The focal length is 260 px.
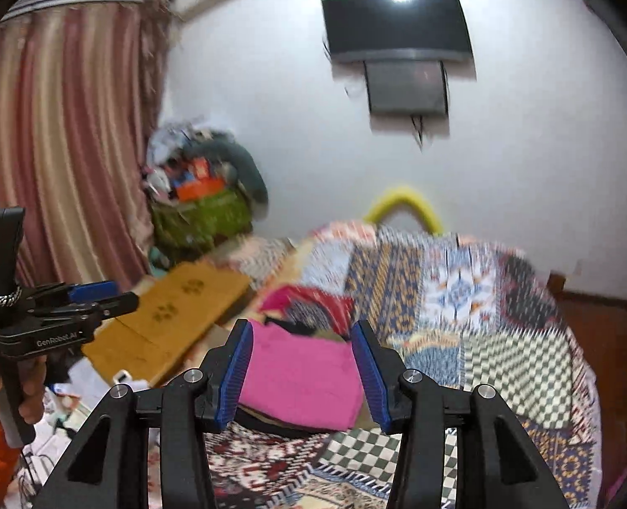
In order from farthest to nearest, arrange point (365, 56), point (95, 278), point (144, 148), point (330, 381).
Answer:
point (144, 148) → point (95, 278) → point (365, 56) → point (330, 381)

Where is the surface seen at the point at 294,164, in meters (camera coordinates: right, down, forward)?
(-0.112, -0.549, 1.506)

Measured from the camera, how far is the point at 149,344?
53.4 cm

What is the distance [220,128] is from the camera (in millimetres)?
1491

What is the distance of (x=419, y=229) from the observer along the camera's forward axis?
137.1cm

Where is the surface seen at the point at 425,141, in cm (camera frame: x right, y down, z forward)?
(58.3, -58.6, 115.2)

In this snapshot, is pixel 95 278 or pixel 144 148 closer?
pixel 95 278

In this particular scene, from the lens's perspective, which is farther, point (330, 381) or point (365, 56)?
point (365, 56)

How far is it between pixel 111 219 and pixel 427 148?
72.94 inches

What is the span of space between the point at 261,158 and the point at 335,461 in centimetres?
163.5

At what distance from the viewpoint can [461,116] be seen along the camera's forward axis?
1.007 m

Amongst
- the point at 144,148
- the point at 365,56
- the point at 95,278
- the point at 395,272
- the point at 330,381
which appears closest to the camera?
the point at 330,381

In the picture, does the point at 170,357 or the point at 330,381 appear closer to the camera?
the point at 330,381

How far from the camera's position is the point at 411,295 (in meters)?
0.587

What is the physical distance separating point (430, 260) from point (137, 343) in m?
0.816

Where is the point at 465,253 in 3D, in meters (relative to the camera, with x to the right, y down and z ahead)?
(0.418, -0.007, 0.623)

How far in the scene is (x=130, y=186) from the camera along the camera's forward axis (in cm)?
136.8

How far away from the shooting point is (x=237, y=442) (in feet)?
1.022

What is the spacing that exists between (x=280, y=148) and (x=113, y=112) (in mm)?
1221

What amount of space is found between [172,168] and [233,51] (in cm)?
91.5

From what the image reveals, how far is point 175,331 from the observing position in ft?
1.899

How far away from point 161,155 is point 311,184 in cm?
109.2

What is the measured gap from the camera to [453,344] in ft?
1.324
